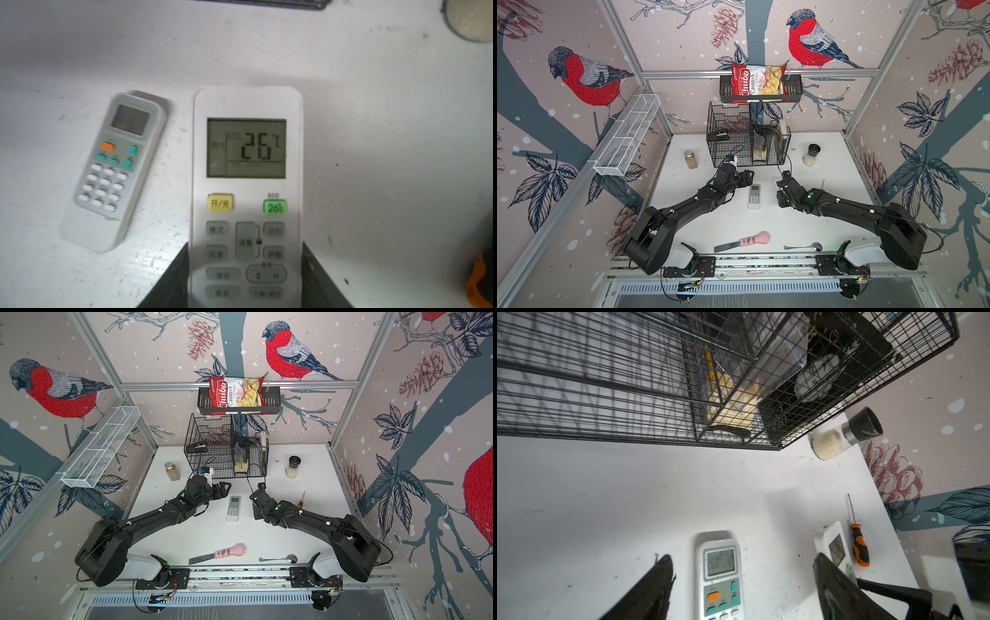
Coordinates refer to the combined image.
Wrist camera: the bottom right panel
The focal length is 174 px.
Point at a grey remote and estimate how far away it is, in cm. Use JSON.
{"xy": [719, 581], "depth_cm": 19.2}
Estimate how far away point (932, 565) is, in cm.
50.5
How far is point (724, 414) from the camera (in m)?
0.224
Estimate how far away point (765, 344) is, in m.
0.131
